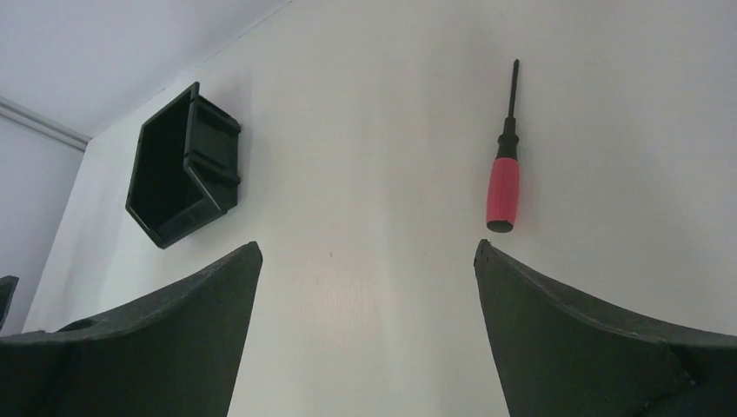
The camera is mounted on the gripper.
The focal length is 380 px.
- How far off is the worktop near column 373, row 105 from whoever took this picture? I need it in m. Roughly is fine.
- The estimated depth of the worktop near column 373, row 105 from the camera is 0.40 m.
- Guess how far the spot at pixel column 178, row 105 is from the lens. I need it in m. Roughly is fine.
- Measured from the camera, the spot at pixel column 178, row 105 is 0.48 m away.
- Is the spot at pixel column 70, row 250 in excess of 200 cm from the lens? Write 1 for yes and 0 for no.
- 0
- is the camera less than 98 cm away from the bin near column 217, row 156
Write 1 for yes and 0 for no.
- 1
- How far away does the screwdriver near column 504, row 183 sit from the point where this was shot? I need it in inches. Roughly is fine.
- From the lens, the screwdriver near column 504, row 183 is about 11 in away.
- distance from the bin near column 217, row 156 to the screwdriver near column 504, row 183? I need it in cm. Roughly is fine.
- The distance of the bin near column 217, row 156 from the screwdriver near column 504, row 183 is about 33 cm.
